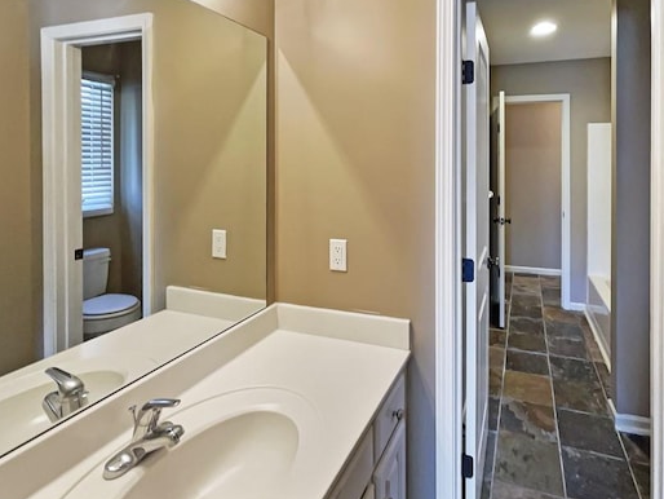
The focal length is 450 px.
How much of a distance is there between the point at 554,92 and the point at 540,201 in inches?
67.2

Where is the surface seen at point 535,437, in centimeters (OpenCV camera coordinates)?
(111, 103, 252)

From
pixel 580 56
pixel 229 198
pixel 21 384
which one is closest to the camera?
pixel 21 384

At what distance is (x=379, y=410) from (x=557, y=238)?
5.78m

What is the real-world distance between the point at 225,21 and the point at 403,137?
2.32ft

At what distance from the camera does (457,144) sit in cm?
151

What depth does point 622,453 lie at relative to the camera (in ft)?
7.92

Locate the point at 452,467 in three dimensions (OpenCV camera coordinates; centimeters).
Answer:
(41, 75, 158)

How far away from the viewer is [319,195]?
1.69 meters

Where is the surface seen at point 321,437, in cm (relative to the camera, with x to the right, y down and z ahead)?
(-3, 43, 103)

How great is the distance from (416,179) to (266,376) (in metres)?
0.82

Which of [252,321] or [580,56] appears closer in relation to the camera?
[252,321]

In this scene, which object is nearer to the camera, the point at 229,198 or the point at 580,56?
the point at 229,198

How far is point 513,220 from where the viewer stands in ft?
20.8

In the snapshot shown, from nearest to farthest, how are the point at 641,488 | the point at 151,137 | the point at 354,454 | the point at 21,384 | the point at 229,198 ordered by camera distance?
1. the point at 21,384
2. the point at 354,454
3. the point at 151,137
4. the point at 229,198
5. the point at 641,488

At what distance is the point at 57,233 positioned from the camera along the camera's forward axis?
3.01 ft

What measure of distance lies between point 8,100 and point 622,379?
3072 mm

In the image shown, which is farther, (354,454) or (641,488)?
(641,488)

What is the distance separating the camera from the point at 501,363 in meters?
3.47

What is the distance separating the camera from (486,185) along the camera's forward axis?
2.24 metres

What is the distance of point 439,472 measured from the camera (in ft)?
5.21

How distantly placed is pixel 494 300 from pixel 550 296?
1.53 meters

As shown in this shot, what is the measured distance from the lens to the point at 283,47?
1692 mm
